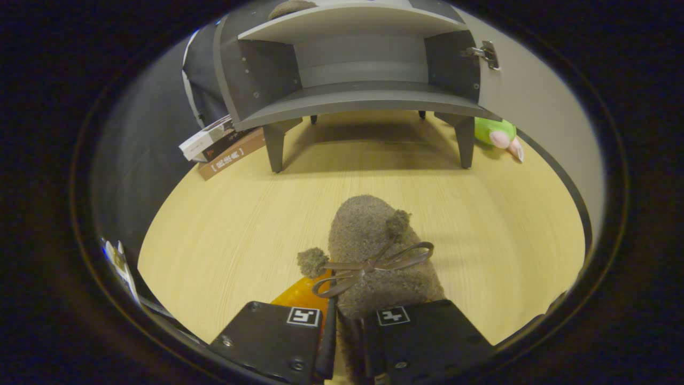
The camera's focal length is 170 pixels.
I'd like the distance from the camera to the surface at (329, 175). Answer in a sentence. In camera coordinates, the surface at (329, 175) has a depth of 0.282 m.
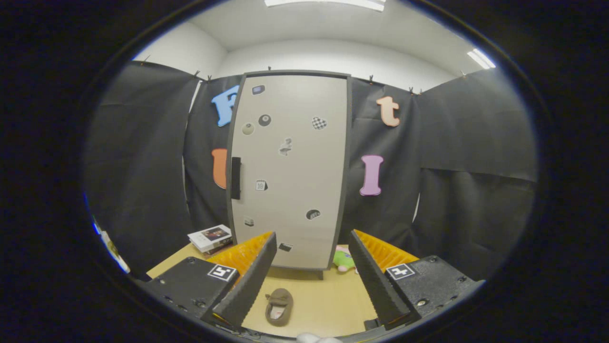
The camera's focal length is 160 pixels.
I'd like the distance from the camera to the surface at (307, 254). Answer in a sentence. In camera coordinates, the surface at (307, 254) has a depth of 0.510 m.
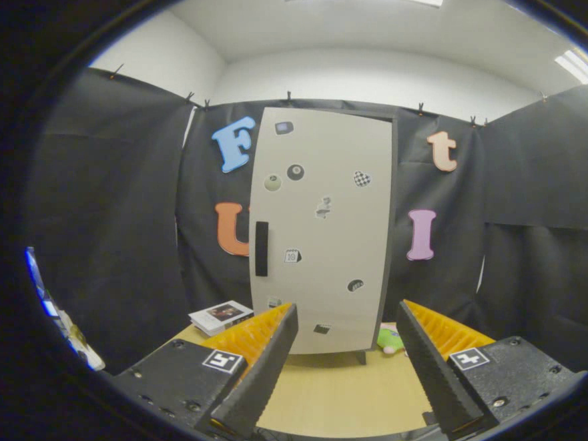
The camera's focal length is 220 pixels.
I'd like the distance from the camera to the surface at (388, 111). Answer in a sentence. In camera coordinates, the surface at (388, 111) has a depth of 1.041 m.
